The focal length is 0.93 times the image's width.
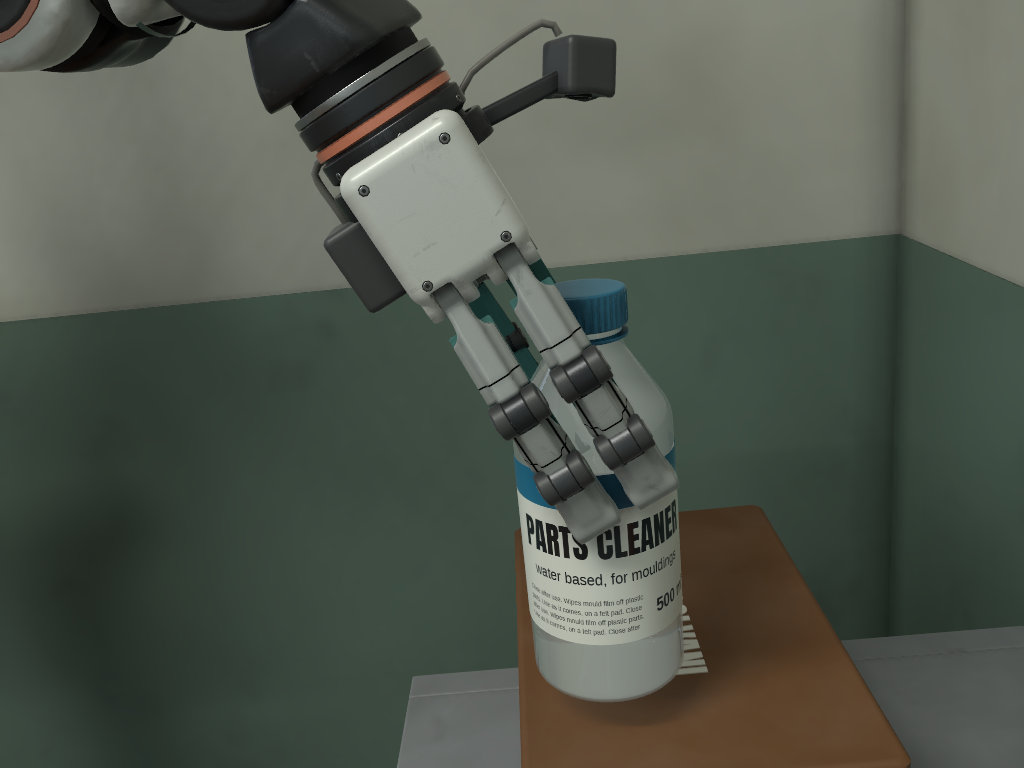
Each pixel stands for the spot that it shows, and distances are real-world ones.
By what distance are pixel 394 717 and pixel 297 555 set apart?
0.22 meters

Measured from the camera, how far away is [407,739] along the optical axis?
1.933 feet

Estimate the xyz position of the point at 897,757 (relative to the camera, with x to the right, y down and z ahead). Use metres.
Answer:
(0.167, 0.161, 0.414)

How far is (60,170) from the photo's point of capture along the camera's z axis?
888mm

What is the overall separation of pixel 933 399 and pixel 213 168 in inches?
27.01

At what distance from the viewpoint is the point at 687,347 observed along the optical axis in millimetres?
935

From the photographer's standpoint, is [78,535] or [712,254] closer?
[712,254]

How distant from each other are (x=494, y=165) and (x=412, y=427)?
0.889ft

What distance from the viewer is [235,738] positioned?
3.549 ft

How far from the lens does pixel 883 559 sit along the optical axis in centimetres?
100.6

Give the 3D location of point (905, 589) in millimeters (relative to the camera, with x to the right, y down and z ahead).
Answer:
(398, 208, 970)

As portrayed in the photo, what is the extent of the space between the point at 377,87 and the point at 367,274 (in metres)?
0.07

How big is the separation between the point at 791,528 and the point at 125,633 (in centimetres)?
72.1

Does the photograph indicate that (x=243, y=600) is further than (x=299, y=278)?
Yes

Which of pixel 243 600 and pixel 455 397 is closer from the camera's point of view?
pixel 455 397

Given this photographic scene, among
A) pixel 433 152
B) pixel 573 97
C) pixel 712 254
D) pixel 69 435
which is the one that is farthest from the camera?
pixel 69 435

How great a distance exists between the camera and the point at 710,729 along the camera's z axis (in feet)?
1.46

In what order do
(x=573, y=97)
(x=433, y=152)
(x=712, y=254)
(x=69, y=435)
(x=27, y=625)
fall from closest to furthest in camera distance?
(x=433, y=152) < (x=573, y=97) < (x=712, y=254) < (x=69, y=435) < (x=27, y=625)

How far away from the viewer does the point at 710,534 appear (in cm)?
62.3

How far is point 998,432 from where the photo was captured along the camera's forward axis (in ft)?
2.41

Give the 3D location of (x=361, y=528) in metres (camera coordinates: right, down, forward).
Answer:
(-0.157, 0.150, 0.999)

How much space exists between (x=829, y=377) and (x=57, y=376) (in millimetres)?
762

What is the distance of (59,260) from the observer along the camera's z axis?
91.4 cm
